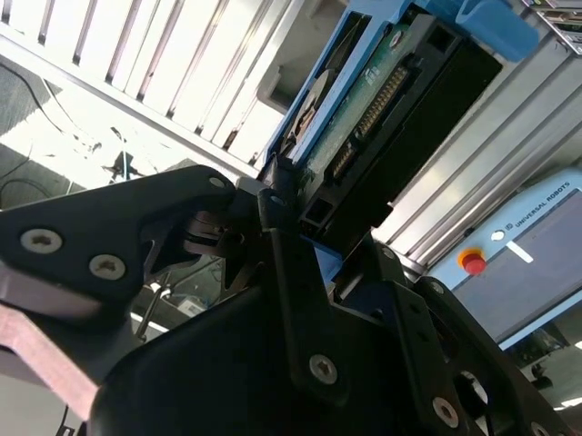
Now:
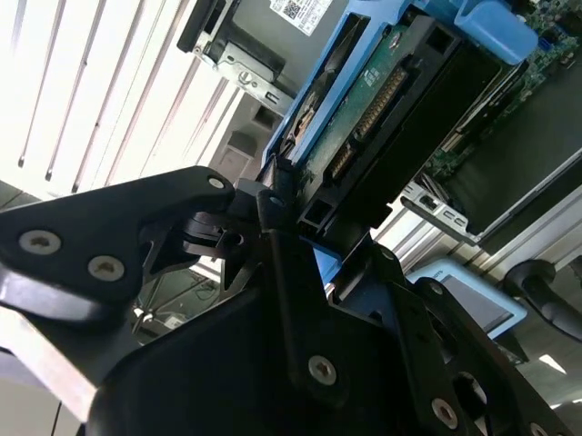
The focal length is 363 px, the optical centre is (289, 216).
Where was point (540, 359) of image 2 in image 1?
[576, 345]
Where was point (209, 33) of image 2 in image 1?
out of view
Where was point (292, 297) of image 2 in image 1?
on the gripper
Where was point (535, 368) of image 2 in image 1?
[570, 354]
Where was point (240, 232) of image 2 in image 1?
moved
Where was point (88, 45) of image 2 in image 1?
out of view
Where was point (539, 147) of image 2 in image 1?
out of view
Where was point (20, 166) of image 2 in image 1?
[41, 43]
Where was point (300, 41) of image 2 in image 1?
out of view
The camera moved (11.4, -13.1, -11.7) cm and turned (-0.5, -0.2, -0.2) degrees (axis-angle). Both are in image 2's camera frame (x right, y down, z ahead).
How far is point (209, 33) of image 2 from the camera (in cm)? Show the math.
In image 1: out of view, so can't triangulate
Estimated depth ≈ 27.5 cm
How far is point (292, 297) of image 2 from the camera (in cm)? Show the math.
In image 1: it moves with the camera, so can't triangulate
Estimated depth ≈ 7.8 cm
